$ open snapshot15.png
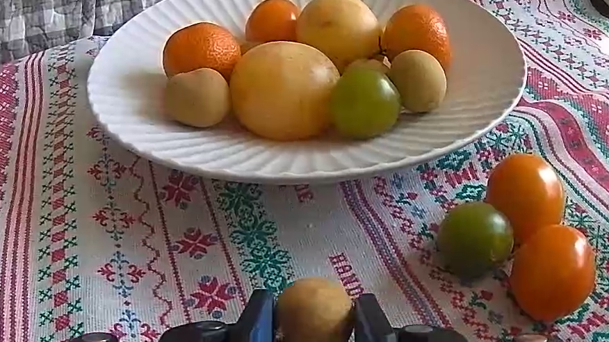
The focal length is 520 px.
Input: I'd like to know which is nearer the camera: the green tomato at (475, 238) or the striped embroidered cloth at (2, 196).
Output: green tomato
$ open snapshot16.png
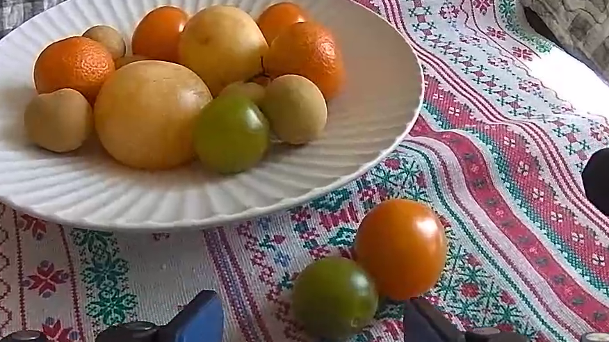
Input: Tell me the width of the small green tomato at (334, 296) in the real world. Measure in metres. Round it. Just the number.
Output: 0.03
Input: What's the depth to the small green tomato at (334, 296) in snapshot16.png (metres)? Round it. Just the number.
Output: 0.16
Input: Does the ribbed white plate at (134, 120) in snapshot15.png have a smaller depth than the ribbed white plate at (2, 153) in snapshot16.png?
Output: No
